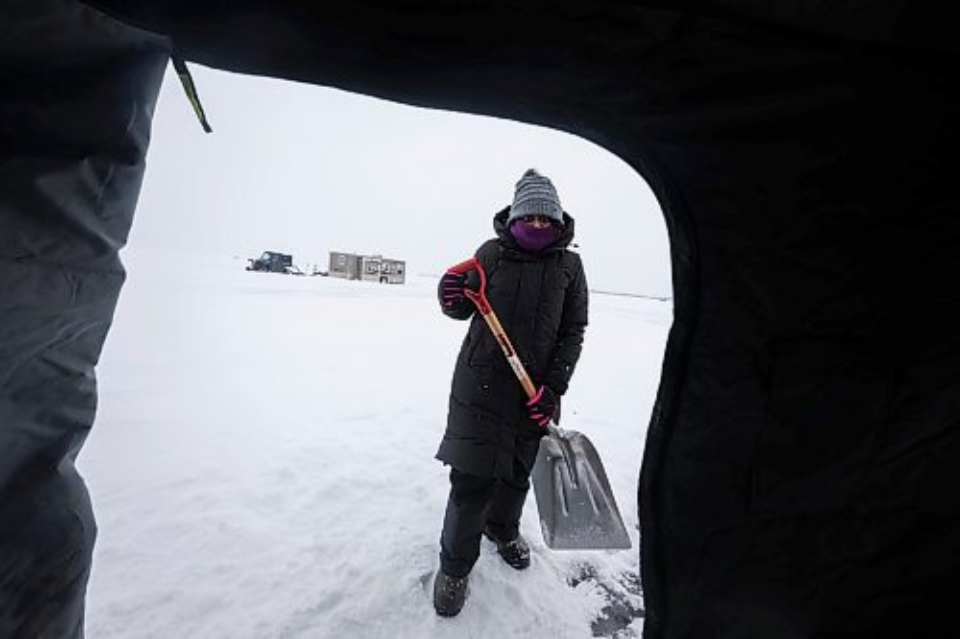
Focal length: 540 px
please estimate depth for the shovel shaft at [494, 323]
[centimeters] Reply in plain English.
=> The shovel shaft at [494, 323] sits 187.1 cm from the camera.
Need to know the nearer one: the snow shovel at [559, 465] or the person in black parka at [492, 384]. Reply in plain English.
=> Of the snow shovel at [559, 465] and the person in black parka at [492, 384], the camera is closer to the person in black parka.
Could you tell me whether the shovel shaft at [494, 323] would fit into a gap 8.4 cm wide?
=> yes
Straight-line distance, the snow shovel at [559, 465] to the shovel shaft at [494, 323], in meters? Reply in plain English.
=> The shovel shaft at [494, 323] lies at a distance from the snow shovel at [559, 465] of about 0.852 m.
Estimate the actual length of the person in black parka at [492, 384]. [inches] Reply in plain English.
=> The longest side of the person in black parka at [492, 384] is approximately 61.3 in.
